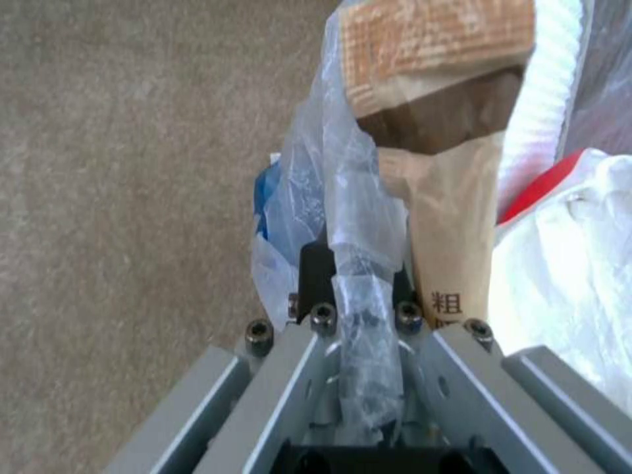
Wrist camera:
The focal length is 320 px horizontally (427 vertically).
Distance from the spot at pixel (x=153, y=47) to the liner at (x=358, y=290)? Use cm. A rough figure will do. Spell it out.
forty-three centimetres
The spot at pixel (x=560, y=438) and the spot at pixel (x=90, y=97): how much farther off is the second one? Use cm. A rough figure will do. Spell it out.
thirty-one centimetres
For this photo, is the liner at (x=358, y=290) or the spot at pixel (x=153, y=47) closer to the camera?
the liner at (x=358, y=290)
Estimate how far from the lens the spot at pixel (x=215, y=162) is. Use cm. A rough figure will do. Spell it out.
thirty-nine centimetres
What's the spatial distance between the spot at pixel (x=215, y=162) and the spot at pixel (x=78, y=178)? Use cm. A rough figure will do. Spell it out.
fifteen centimetres
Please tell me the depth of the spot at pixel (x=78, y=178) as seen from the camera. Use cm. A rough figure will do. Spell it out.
thirty-five centimetres
